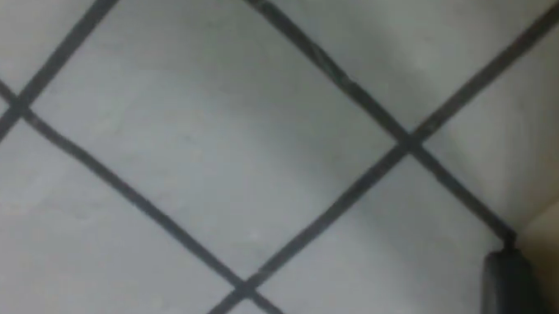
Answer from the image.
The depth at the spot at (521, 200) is 5 inches.
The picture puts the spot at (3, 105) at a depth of 5 inches.
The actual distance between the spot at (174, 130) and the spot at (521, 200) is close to 2 inches.
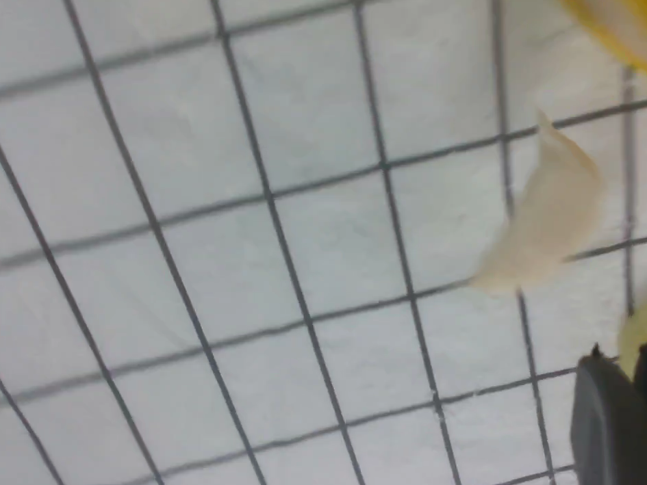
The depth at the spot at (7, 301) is 9 inches.
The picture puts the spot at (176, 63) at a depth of 7 inches.
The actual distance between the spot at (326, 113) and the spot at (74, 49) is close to 3 inches.
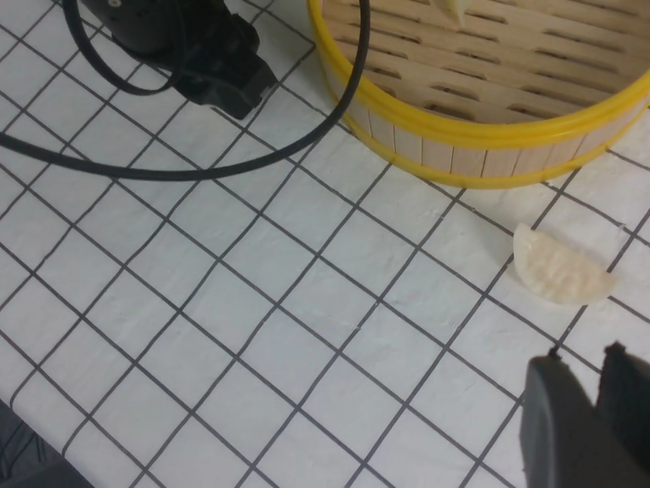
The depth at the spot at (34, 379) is 15 inches.
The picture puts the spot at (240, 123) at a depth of 17 inches.
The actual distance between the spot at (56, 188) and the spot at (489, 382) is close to 12 inches.
